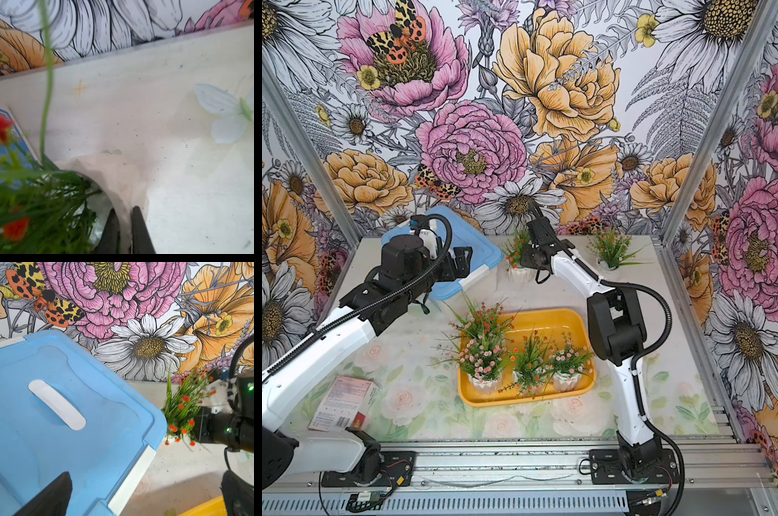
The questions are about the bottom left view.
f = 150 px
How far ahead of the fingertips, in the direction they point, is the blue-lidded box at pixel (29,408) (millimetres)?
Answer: I'd say 132 millimetres.
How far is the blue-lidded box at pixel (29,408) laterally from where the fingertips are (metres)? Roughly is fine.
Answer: 0.18 metres to the left.
